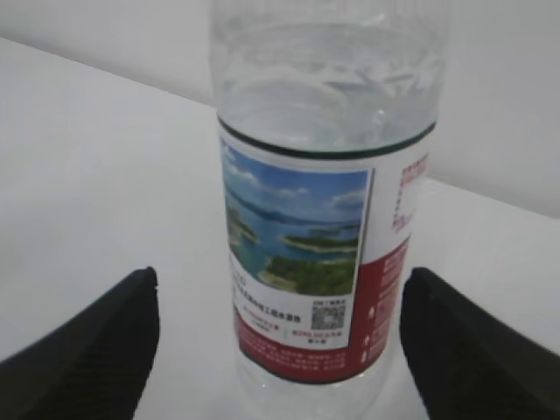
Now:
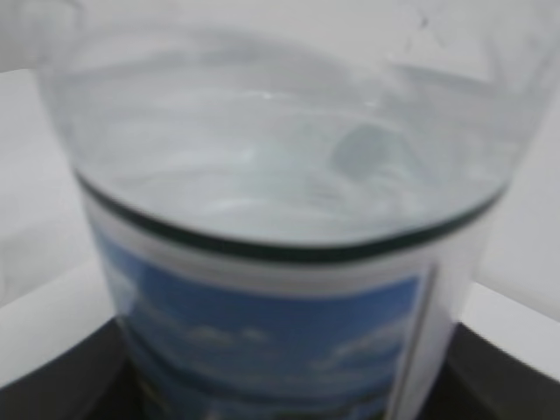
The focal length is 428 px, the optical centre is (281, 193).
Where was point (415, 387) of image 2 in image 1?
on the gripper
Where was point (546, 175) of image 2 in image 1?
out of view
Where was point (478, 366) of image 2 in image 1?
on the gripper
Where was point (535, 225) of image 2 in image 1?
out of view
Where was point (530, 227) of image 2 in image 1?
out of view
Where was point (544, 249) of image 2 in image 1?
out of view
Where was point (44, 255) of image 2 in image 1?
out of view
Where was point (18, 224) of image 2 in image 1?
out of view
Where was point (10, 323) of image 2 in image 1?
out of view
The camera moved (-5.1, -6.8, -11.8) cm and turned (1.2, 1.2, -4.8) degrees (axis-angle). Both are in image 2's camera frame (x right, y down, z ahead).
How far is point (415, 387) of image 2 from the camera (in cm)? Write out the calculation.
Same point in image 1: it moves with the camera, so can't triangulate
Depth ≈ 8.6 cm
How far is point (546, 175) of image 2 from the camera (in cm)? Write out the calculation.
Same point in image 1: out of view, so can't triangulate
Depth ≈ 36.5 cm
